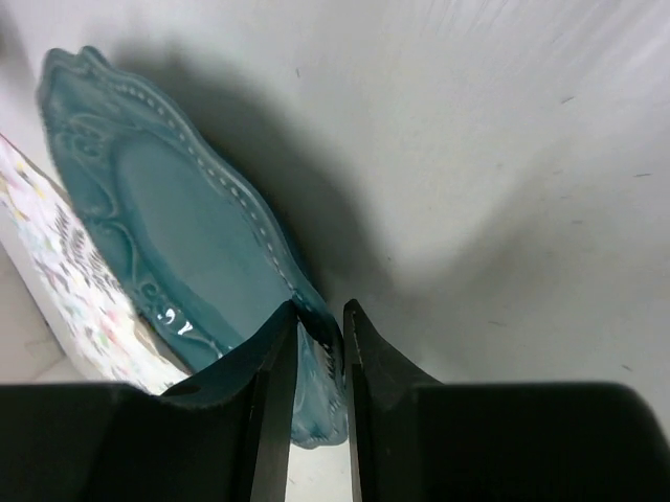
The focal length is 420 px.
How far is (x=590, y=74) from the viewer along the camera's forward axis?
0.287 ft

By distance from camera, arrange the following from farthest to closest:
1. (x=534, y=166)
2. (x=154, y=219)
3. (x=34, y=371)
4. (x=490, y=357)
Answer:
(x=34, y=371) → (x=154, y=219) → (x=490, y=357) → (x=534, y=166)

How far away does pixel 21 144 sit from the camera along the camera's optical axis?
0.296 metres

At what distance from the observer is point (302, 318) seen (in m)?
0.142

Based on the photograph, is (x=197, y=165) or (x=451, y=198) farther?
(x=197, y=165)

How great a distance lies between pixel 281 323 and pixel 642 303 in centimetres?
9.7

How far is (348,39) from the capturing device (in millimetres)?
114

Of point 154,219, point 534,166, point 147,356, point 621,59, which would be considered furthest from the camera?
point 147,356

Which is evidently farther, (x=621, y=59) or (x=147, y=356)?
(x=147, y=356)

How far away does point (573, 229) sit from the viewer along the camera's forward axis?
0.353 ft

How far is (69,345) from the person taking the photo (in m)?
0.678

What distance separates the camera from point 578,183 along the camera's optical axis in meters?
0.101

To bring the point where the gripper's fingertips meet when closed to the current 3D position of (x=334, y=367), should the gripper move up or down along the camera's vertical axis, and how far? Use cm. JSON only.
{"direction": "down", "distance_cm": 2.2}

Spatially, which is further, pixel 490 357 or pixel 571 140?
pixel 490 357

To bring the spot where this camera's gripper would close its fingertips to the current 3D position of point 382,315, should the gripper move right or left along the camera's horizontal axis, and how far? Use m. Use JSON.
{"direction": "right", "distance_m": 0.024}

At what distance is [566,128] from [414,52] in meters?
0.042

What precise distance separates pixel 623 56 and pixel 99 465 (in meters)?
0.108

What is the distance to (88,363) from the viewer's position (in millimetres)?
644

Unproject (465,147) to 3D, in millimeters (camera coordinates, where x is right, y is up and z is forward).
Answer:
(35, 29, 112)

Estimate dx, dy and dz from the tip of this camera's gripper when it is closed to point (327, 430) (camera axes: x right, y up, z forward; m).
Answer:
(0.001, -0.059, 0.034)

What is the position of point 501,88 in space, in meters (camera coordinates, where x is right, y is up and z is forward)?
(0.040, 0.040, 0.099)

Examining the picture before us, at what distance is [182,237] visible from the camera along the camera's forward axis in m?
0.203

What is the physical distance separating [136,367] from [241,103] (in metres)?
0.411

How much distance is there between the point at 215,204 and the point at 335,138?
61 millimetres

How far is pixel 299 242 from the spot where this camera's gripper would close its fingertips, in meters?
0.037

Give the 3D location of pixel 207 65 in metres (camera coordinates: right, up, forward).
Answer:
(-0.047, 0.069, 0.149)

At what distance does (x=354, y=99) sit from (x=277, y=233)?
5.0cm
